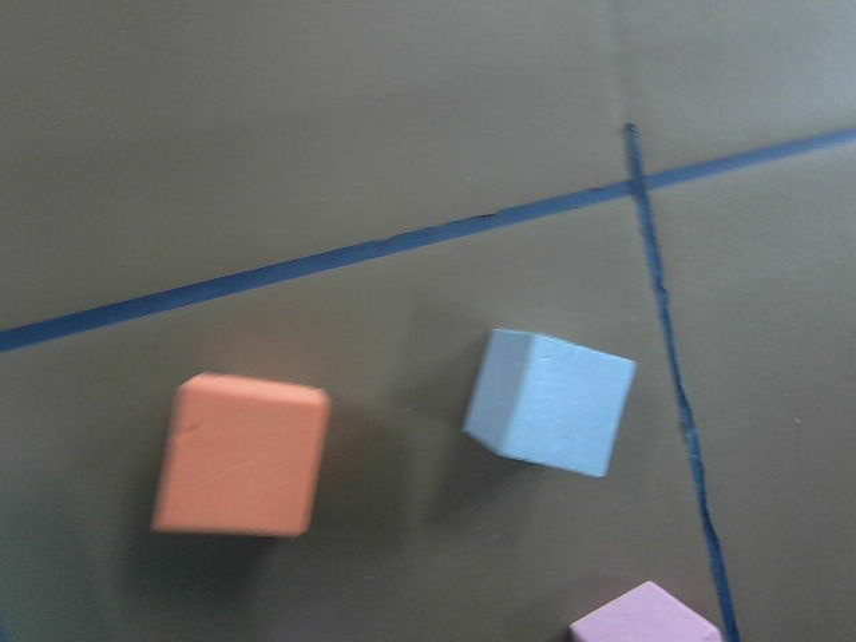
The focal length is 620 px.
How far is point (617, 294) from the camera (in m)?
0.384
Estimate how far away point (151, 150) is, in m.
0.314
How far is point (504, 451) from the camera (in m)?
0.307
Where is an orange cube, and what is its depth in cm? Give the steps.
Pixel: (245, 447)
Endpoints: (168, 447), (317, 473)
Apparent span = √((317 − 168)² + (473 − 447)²) = 151 px
True span ≈ 6.5 cm
Depth = focal length × true span ÷ apparent span = 620 × 6.5 ÷ 151 = 26.7 cm
